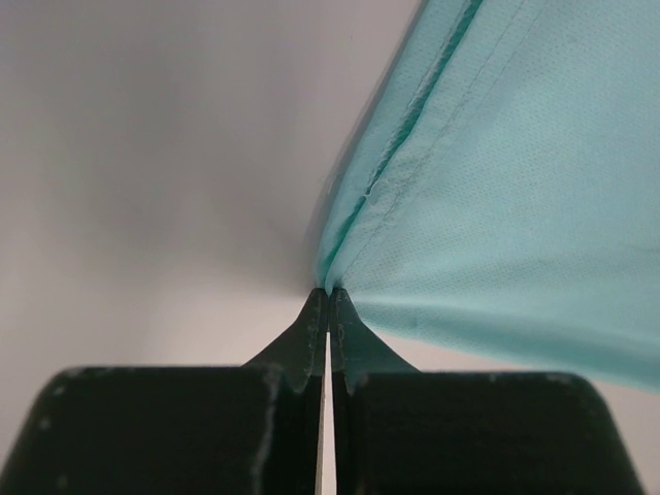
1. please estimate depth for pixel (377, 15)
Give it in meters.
roughly 0.097 m
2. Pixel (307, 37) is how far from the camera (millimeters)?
roughly 99 mm
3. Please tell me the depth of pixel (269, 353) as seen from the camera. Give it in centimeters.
roughly 8.7 cm
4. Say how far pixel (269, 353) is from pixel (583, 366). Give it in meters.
roughly 0.185 m
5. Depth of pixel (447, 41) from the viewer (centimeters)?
roughly 10.3 cm
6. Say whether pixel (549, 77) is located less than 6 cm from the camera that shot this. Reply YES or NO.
NO
